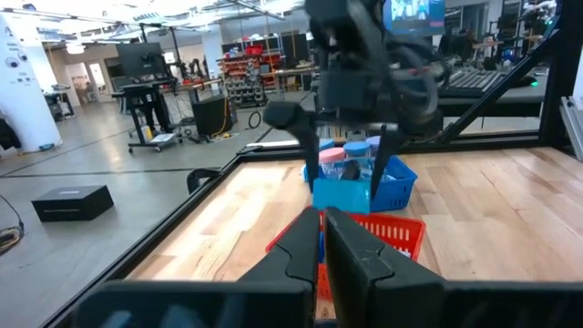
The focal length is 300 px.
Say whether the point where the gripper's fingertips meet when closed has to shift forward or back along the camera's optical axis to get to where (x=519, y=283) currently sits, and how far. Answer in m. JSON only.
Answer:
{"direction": "back", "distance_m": 0.075}

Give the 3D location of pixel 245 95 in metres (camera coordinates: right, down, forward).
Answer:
(-0.864, -1.269, 5.240)

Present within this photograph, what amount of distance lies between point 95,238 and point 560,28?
2639 mm

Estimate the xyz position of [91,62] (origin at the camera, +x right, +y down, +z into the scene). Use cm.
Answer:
(-352.7, -181.5, 507.9)

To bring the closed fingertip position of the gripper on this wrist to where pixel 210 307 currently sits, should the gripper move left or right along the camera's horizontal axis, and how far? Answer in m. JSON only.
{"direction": "left", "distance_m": 0.020}

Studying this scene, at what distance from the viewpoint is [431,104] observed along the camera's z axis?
0.983ft

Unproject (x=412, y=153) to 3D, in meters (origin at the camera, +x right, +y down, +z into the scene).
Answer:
(0.281, -0.031, 0.700)

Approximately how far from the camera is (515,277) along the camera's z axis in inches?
12.52

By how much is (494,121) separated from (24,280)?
2.537 m

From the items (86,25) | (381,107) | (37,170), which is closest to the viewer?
(381,107)

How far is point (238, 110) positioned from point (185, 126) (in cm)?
109.5

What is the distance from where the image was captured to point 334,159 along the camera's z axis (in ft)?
1.515

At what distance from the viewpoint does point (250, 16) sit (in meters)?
4.878

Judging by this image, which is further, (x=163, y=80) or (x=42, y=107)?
(x=42, y=107)

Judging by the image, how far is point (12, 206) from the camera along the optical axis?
2.898 m

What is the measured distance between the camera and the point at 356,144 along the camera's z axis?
48.2 cm

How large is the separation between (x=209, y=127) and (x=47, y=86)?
3.062 metres

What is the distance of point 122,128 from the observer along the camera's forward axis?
5179 mm

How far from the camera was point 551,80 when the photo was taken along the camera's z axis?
23.59 inches

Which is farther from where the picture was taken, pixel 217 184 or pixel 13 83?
pixel 13 83

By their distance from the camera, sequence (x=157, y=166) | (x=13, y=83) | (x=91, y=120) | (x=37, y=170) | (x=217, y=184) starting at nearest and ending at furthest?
1. (x=217, y=184)
2. (x=157, y=166)
3. (x=37, y=170)
4. (x=13, y=83)
5. (x=91, y=120)

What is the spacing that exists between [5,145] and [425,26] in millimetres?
6116

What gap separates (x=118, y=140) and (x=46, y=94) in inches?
59.91

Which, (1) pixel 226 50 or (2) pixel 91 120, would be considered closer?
(1) pixel 226 50

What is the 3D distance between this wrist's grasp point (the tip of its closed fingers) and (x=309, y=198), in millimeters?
448

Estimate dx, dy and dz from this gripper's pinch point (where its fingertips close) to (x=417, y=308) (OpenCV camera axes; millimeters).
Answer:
(8, 2, -67)

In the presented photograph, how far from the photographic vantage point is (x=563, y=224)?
0.388m
